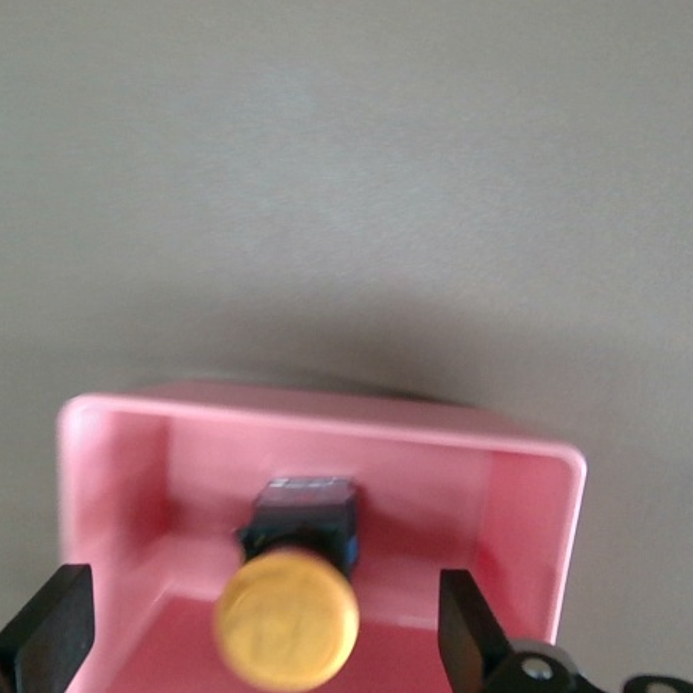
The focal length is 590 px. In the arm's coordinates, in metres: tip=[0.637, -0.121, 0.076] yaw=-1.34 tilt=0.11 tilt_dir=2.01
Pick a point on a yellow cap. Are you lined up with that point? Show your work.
Yellow cap: at (287, 618)
Going straight down, the gripper lands at: (271, 583)
Offset right in the image ~ 0.005 m
Offset up in the image ~ -0.008 m
Image right, in the arm's axes = (cos(yaw), sin(yaw)) = (cos(-1.34), sin(-1.34)) = (0.229, -0.973)
Image up, in the arm's axes = (-sin(yaw), cos(yaw)) = (0.973, 0.229)
Move = offset right * image right + offset up * image up = 0.005 * (0.229, -0.973) + (-0.008) * (0.973, 0.229) = (-0.007, -0.007) m
Goal = tip + move = (0.637, -0.121) + (-0.007, -0.007) = (0.630, -0.128) m
Distance to move = sqrt((-0.007)**2 + (-0.007)**2) = 0.010 m
Lined up (within 0.02 m)? 0.010 < 0.02, so yes
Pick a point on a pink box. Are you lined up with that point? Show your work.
Pink box: at (165, 466)
Going straight down, the gripper lands at: (271, 583)
Offset right in the image ~ -0.054 m
Offset up in the image ~ 0.011 m
Image right, in the arm's axes = (cos(yaw), sin(yaw)) = (cos(-1.34), sin(-1.34)) = (0.229, -0.973)
Image up, in the arm's axes = (-sin(yaw), cos(yaw)) = (0.973, 0.229)
Move = offset right * image right + offset up * image up = -0.054 * (0.229, -0.973) + 0.011 * (0.973, 0.229) = (-0.002, 0.055) m
Goal = tip + move = (0.637, -0.121) + (-0.002, 0.055) = (0.635, -0.066) m
Distance to move = sqrt((-0.002)**2 + 0.055**2) = 0.055 m
Lined up (within 0.02 m)? 0.055 >= 0.02, so no
